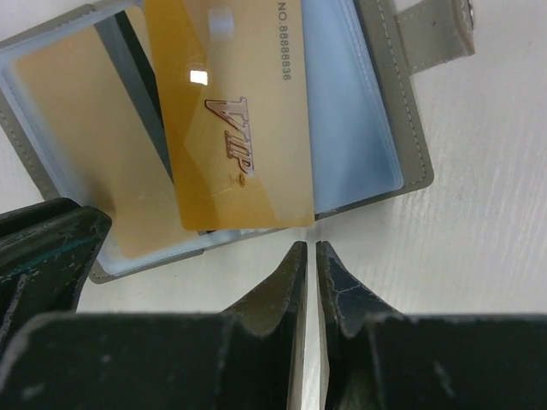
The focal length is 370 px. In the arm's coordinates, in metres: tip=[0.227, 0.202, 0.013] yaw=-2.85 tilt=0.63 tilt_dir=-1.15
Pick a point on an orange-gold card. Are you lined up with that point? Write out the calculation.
Orange-gold card: pixel (226, 43)
Going straight down, the gripper lands at: (312, 239)
Gap right in the picture ≈ -0.028 m
Gap up in the picture ≈ 0.076 m
Picture right, in the arm's axes = (cos(yaw), sin(yaw)) = (cos(-2.85), sin(-2.85)) = (-0.958, -0.287)
Picture up, in the arm's axes = (-sin(yaw), cos(yaw)) = (0.287, -0.958)
Move = gap right · picture right + gap up · picture up = -0.028 · (-0.958, -0.287) + 0.076 · (0.287, -0.958) = (0.049, -0.065) m
New position = tip + move = (0.227, 0.202) + (0.049, -0.065) = (0.276, 0.137) m
Length of the move = √(0.049² + (-0.065)²) = 0.081 m
Lined up (within 0.02 m)? 0.081 ≥ 0.02, so no
